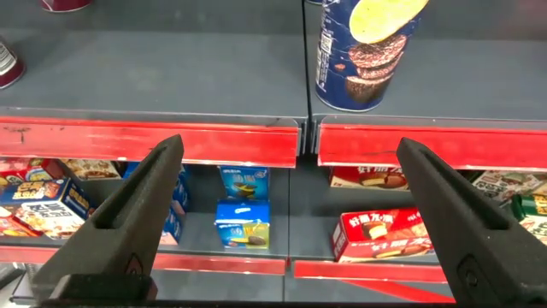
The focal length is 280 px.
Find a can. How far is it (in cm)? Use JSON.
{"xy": [367, 26], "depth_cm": 21.0}
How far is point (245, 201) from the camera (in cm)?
61.0
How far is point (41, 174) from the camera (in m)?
0.712
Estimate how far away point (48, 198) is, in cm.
58.6
